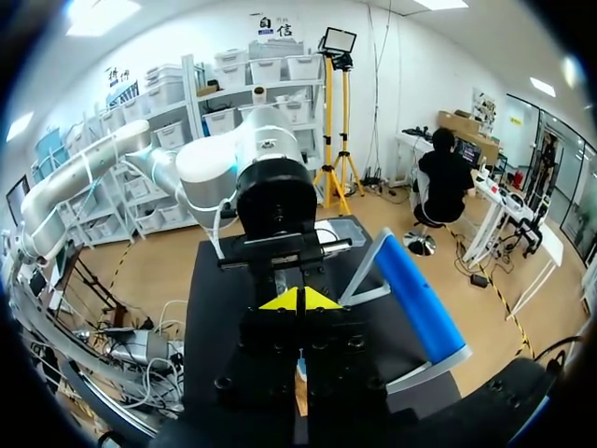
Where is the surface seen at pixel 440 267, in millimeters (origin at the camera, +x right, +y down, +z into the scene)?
(1275, 454, 1443)

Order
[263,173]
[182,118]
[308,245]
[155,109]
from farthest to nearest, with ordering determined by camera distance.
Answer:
[182,118] > [155,109] > [308,245] > [263,173]

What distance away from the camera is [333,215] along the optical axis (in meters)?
2.12

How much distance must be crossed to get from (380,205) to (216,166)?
225.4 centimetres

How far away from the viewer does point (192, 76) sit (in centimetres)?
113.5

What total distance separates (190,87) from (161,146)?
2.035 ft

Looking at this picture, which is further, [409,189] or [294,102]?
[409,189]

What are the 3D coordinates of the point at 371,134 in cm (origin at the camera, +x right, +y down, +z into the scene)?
(92.0, -110.2, 233.2)

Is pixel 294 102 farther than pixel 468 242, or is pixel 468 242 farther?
pixel 468 242

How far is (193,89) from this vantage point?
1.21 meters

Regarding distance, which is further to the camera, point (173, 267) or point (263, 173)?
point (173, 267)

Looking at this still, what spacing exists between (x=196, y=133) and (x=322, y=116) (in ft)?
4.38

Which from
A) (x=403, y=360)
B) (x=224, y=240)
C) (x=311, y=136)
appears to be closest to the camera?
(x=403, y=360)

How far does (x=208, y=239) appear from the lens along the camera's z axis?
1.89 m

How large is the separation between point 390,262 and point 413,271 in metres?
0.06

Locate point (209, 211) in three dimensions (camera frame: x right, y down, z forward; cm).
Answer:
(-15.7, -1.1, 30.7)

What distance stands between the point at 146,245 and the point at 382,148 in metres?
3.38

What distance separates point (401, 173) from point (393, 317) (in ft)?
8.99

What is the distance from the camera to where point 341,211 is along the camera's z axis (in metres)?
2.13

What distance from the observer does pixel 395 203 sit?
2.28 m

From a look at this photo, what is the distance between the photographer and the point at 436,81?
192.2cm

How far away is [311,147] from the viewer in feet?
7.48

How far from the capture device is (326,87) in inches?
54.63
